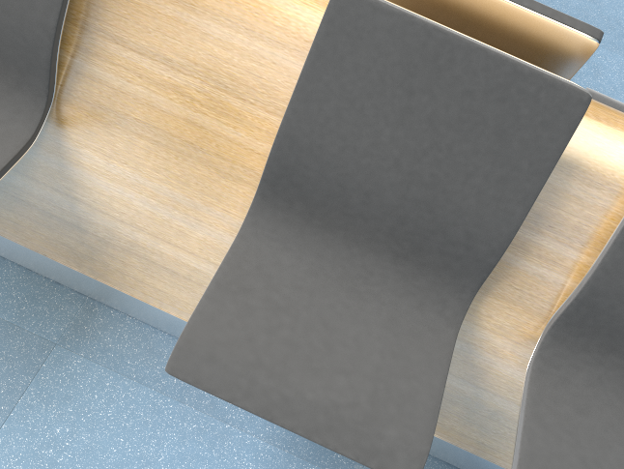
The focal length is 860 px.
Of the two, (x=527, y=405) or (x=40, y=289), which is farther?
(x=40, y=289)

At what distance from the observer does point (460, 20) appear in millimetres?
1714

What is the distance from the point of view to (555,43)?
166 cm

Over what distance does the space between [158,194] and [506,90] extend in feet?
2.54

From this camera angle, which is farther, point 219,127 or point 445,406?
point 445,406

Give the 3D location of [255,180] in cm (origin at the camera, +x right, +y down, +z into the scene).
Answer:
(-12, -11, 177)

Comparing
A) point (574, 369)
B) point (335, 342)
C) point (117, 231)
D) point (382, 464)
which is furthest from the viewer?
point (117, 231)

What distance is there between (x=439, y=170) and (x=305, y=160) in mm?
256

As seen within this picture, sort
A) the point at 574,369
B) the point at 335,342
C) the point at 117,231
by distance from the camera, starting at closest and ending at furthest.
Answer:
the point at 335,342 → the point at 574,369 → the point at 117,231

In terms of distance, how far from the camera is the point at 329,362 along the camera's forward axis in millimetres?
1609

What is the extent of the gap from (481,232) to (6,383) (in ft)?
3.44

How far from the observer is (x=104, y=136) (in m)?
1.80

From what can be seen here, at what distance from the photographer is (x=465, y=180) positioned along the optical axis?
159 centimetres

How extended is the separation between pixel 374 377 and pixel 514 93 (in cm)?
58

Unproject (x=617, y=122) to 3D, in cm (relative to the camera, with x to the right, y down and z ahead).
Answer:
(58, -21, 162)

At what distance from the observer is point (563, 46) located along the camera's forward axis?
165 cm

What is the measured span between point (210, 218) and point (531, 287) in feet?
2.25

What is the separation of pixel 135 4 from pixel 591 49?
34.8 inches

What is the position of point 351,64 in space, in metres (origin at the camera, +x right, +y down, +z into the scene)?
(0.07, -0.31, 1.54)

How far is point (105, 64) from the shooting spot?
1.72 meters

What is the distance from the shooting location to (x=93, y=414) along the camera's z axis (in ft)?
6.09

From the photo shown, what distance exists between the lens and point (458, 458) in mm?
1993
